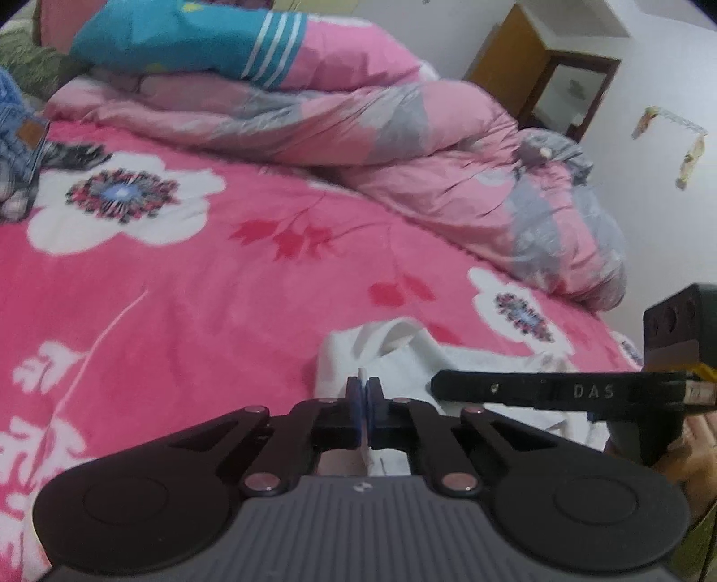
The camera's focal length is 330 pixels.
The actual distance between the spot at (x=368, y=151) and the spot at (x=479, y=175) is close to 28.7 centimetres.
From the look of it, the spot at (x=442, y=92) is 59.7 centimetres from the camera.
The depth at the spot at (x=368, y=151) is 55.4 centimetres.
